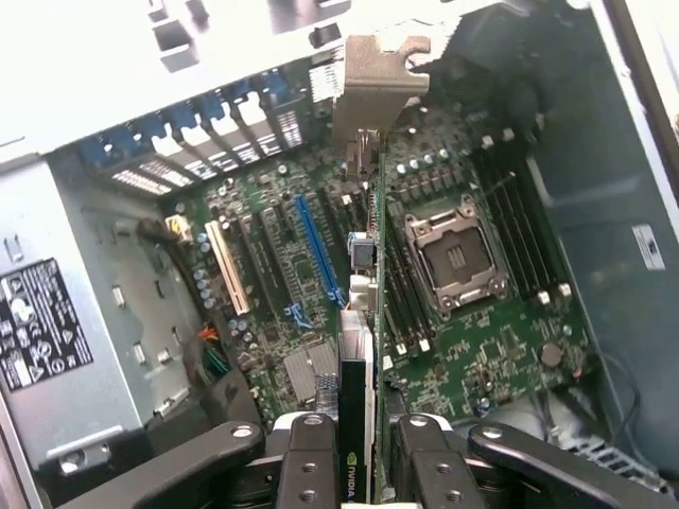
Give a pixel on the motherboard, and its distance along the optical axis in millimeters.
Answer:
[466, 361], 382 millimeters

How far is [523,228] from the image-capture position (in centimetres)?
38.1

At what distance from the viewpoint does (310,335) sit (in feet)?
1.25

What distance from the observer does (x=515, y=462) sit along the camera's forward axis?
0.09 meters

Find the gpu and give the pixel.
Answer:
(363, 306)

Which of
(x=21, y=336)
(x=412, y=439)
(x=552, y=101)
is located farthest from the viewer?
(x=552, y=101)

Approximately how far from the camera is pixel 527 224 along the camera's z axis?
38.1 cm

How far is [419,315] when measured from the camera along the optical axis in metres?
0.38

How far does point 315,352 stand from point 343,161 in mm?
175

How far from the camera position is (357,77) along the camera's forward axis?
0.372 feet

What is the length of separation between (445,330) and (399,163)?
0.16 metres

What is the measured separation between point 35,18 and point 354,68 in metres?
0.44

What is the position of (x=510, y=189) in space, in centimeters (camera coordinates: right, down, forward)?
(15.8, -6.4, 38.2)

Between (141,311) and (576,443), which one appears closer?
(141,311)

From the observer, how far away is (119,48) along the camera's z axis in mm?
399

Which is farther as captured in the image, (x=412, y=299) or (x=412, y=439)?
(x=412, y=299)

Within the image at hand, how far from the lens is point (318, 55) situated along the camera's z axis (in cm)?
23.9

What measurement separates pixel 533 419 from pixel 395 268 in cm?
19.6

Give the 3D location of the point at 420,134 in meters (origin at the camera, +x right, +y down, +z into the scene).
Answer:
(0.075, -0.115, 0.383)
